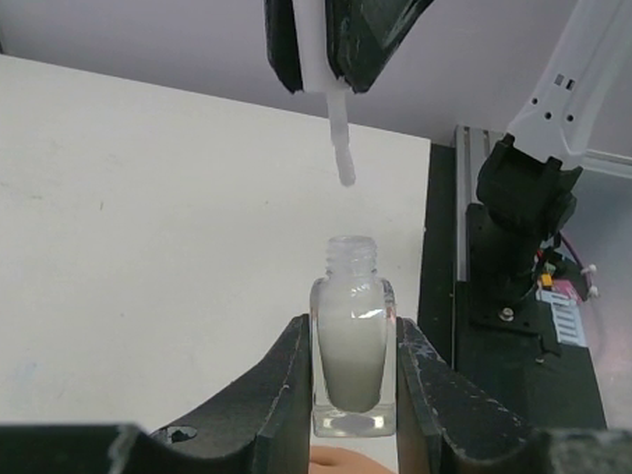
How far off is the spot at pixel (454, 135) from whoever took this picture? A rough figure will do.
32 inches.
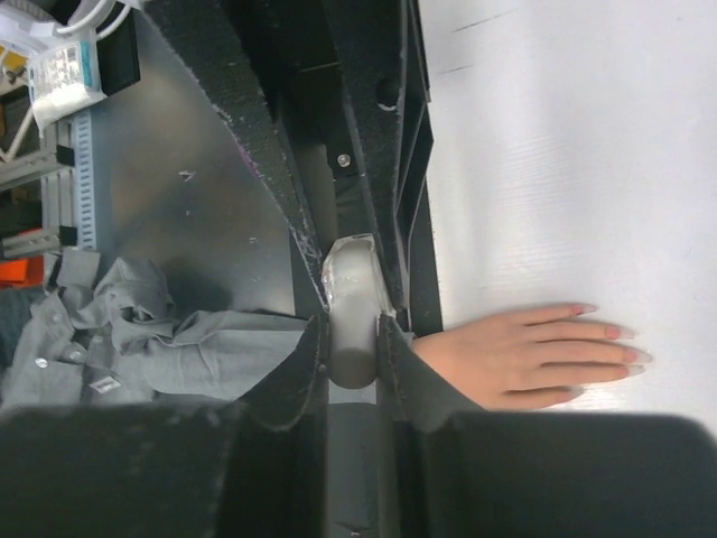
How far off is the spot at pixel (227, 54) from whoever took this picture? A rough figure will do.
5 inches.
